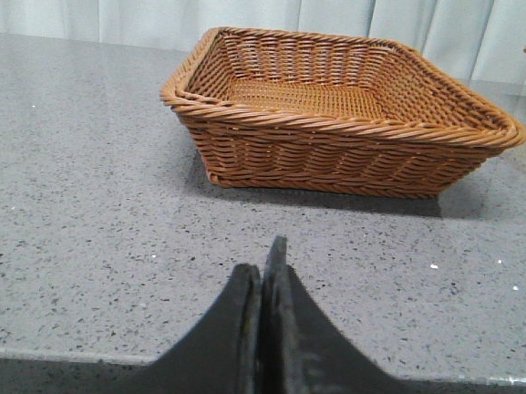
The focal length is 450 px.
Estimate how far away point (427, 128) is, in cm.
28.3
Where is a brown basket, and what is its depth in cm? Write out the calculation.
Position in the image: (323, 135)
Edges: (164, 103), (519, 123)
Size in pixels = √((519 - 164)² + (123 - 103)²) = 356 px
Real size ≈ 23.6 cm
Depth = focal length · real size / size in pixels = 450 · 23.6 / 356 = 29.8 cm
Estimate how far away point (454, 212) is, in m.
0.33
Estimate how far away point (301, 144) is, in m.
0.29
